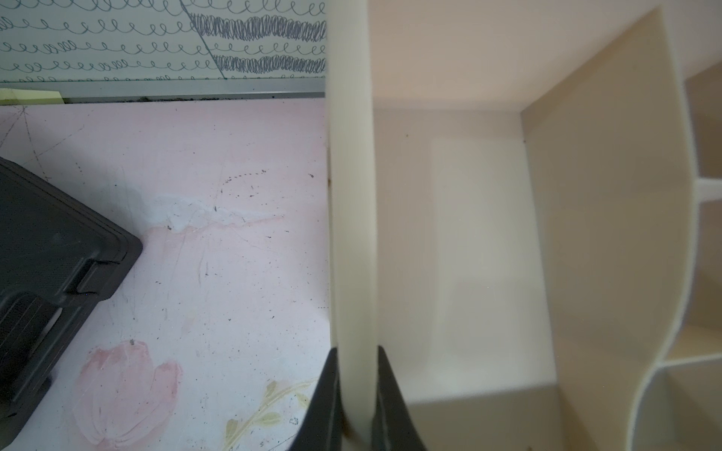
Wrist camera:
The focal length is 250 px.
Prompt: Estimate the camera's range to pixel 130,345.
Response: 11.4 in

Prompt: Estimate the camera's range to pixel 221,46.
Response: 12.1 in

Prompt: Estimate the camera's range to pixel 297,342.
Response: 12.3 in

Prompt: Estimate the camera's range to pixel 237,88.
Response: 14.1 in

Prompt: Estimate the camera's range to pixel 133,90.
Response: 13.3 in

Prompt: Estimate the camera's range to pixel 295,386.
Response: 12.0 in

